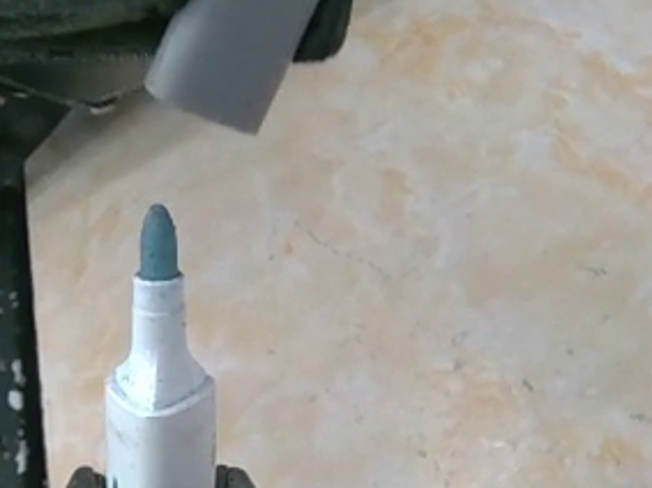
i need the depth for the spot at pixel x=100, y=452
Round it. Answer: 40cm
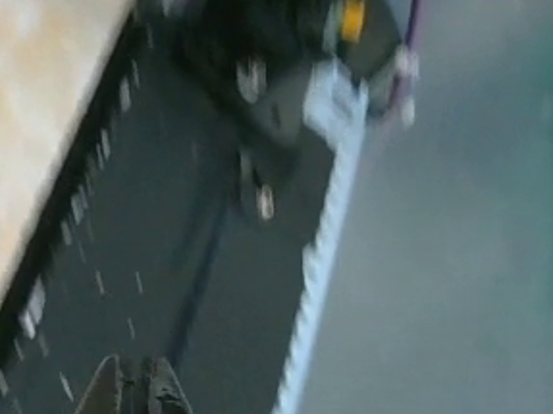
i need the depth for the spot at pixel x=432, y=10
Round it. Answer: 52cm
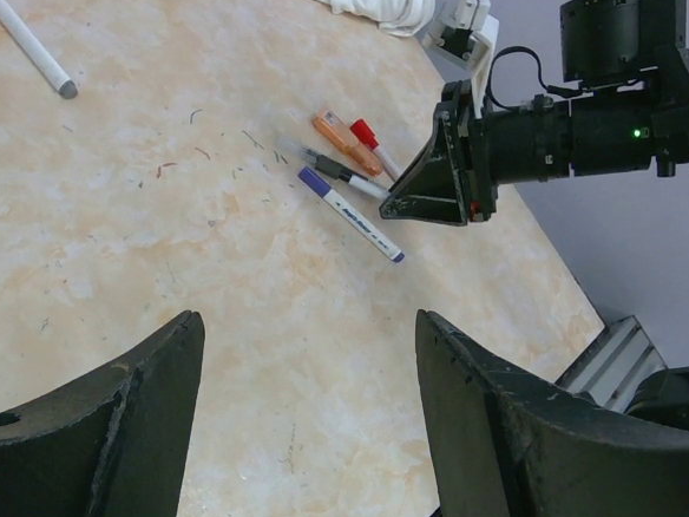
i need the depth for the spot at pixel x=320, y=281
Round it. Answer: 41cm
